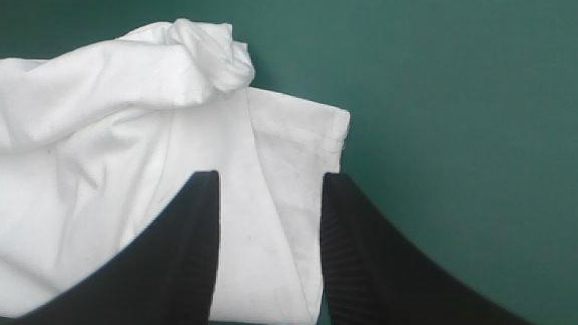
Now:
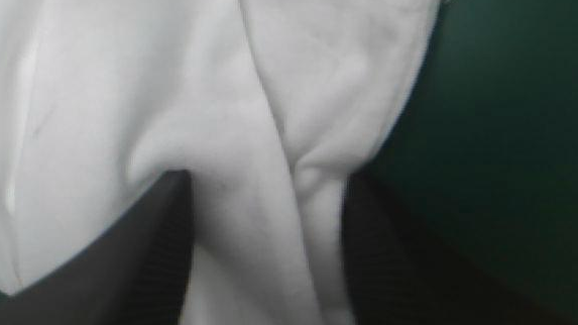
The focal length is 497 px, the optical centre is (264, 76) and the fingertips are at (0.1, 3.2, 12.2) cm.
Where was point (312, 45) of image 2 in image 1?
[286, 166]
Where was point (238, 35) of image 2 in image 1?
[254, 158]
